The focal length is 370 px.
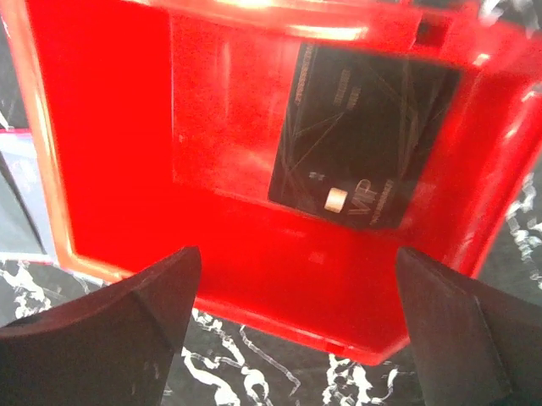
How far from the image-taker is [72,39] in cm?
13.0

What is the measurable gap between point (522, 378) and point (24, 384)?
82 mm

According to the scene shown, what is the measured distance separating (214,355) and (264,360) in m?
0.04

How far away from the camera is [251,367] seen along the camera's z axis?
0.29m

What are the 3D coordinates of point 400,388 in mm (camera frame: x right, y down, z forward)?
(93, 133, 252)

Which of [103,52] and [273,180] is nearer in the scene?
[103,52]

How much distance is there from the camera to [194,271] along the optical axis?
0.463 feet

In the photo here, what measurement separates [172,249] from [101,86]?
7.3 centimetres

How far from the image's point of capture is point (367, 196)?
0.597ft

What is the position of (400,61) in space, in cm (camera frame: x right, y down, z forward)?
(5.4, -5.9, 14.8)

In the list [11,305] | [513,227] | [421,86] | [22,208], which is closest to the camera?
[421,86]

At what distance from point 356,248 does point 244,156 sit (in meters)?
0.08

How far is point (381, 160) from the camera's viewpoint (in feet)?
0.56

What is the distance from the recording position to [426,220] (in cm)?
17.3

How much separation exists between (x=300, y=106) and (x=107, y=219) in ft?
0.33

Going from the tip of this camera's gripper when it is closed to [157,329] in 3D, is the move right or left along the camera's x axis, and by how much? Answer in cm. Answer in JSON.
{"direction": "left", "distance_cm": 3.7}

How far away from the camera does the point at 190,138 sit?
0.20m

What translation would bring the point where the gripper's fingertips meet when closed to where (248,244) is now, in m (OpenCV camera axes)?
(-0.015, 0.001, 0.030)

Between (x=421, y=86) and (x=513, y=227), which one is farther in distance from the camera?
(x=513, y=227)

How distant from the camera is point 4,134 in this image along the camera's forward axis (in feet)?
0.79

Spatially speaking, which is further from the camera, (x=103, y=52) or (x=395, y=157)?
(x=395, y=157)

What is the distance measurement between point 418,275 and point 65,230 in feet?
0.45

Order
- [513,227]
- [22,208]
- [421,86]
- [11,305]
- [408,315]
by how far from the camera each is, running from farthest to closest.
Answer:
[11,305] > [22,208] > [513,227] > [421,86] > [408,315]

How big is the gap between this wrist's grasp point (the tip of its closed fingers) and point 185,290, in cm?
4.1

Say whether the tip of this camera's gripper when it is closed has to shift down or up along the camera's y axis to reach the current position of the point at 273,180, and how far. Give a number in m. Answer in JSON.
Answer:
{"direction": "up", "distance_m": 0.031}

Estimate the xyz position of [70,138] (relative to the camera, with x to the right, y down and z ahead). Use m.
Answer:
(-0.073, -0.024, 0.141)

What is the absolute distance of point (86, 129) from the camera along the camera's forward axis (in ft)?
0.48
